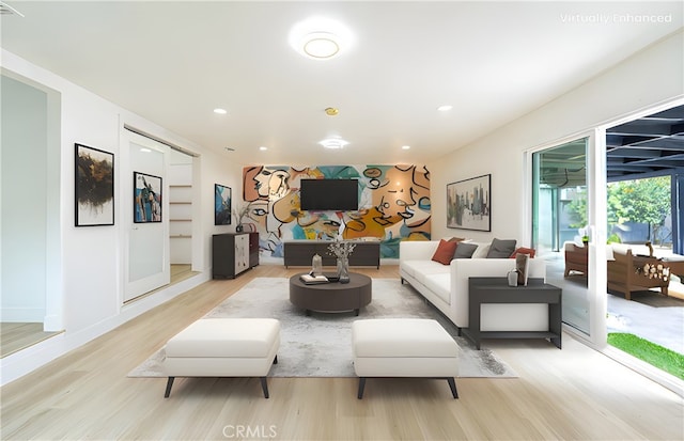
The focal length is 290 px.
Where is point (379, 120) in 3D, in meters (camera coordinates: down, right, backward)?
(-1.36, 0.51, -3.94)

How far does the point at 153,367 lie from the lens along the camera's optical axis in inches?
96.5

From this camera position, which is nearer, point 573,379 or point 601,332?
point 573,379

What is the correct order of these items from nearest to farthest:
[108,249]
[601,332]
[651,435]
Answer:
[651,435] → [601,332] → [108,249]

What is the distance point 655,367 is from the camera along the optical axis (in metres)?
2.36

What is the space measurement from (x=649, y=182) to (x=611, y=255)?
2880mm

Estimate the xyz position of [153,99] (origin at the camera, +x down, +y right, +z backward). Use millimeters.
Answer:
(-1354, -2114, -3264)

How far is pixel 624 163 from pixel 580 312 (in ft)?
11.6

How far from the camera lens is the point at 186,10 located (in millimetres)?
1811

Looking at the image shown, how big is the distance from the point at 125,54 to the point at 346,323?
3.32 meters

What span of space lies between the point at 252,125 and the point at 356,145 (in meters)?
1.97

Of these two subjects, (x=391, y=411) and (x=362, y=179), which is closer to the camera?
(x=391, y=411)

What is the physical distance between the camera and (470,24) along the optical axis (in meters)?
1.94

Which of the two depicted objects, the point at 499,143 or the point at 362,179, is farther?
the point at 362,179

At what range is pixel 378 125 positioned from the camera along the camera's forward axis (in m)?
4.17

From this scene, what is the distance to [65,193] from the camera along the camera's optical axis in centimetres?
283

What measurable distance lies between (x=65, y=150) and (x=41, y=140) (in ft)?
2.09

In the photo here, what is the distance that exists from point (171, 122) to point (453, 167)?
198 inches

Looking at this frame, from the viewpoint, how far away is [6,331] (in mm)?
2812

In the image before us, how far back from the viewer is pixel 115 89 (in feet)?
9.81

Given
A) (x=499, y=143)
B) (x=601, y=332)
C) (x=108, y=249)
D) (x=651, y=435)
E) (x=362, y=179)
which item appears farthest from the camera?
(x=362, y=179)

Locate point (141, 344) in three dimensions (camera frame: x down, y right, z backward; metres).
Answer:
(1.24, -2.01, -2.92)

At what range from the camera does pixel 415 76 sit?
2.67 meters
